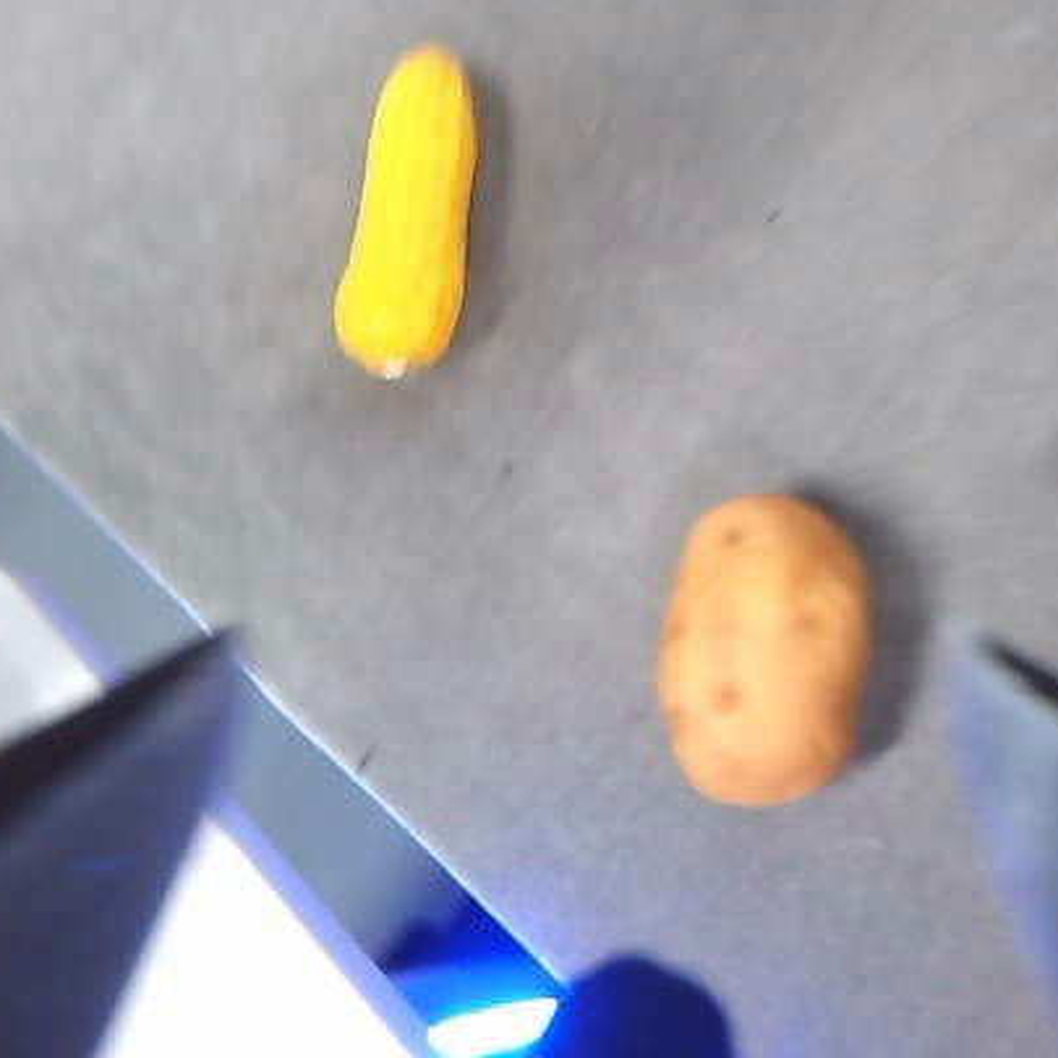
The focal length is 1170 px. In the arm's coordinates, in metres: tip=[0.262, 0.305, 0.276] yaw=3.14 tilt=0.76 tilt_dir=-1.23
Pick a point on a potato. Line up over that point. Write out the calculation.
Potato: pixel (766, 643)
Spot straight below the gripper: (860, 773)
Gap right in the picture: about -0.019 m
Gap up in the picture: about 0.033 m
Picture right, in the arm's axes = (cos(yaw), sin(yaw)) = (cos(3.14), sin(3.14)) = (-1.000, 0.002)
Picture up, in the arm's axes = (-sin(yaw), cos(yaw)) = (-0.002, -1.000)
Move = gap right * picture right + gap up * picture up = -0.019 * (-1.000, 0.002) + 0.033 * (-0.002, -1.000) = (0.019, -0.033) m
Target = tip + move = (0.262, 0.305) + (0.019, -0.033) = (0.281, 0.272) m
Distance to move = sqrt(0.019^2 + (-0.033)^2) = 0.038 m
Lined up already (within 0.02 m)? 0.038 >= 0.02, so no
